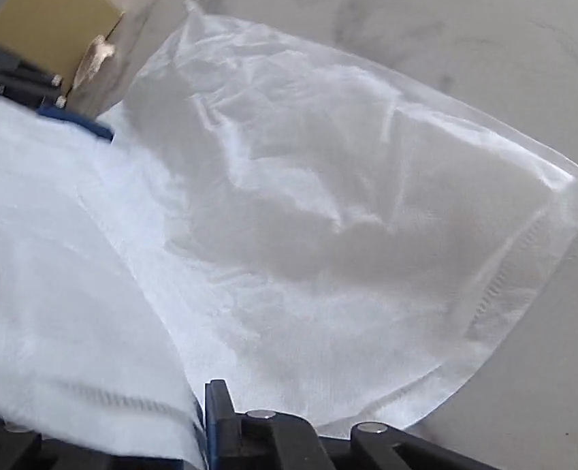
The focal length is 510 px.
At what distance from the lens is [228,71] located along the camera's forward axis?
31.6 centimetres

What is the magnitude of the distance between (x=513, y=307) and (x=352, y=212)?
0.08 metres

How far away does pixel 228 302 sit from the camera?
225 mm

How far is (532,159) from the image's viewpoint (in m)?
0.19

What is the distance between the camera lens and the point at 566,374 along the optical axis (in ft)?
0.52

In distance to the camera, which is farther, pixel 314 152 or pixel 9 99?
pixel 9 99

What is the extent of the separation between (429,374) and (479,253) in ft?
0.17

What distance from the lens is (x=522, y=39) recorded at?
0.712ft

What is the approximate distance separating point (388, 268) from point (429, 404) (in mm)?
59

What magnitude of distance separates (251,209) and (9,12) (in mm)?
337

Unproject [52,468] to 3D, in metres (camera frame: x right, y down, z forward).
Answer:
(-0.036, 0.037, 0.068)

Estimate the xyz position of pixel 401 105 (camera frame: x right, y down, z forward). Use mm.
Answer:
(55, -62, 236)

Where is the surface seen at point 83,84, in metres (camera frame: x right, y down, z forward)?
(-0.203, -0.157, 0.472)

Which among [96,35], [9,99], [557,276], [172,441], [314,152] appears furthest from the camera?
[96,35]

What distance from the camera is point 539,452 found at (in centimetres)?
15.4

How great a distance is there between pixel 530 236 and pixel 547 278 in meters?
0.02

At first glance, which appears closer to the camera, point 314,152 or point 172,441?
point 172,441

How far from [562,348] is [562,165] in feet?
0.24

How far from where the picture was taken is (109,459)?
2.95 inches

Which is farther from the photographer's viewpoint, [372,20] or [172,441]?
[372,20]

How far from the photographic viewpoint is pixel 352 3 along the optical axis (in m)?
0.29

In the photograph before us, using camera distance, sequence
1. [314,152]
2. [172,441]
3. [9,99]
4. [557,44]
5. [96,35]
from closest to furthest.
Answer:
[172,441] → [557,44] → [314,152] → [9,99] → [96,35]

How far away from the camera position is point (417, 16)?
260mm
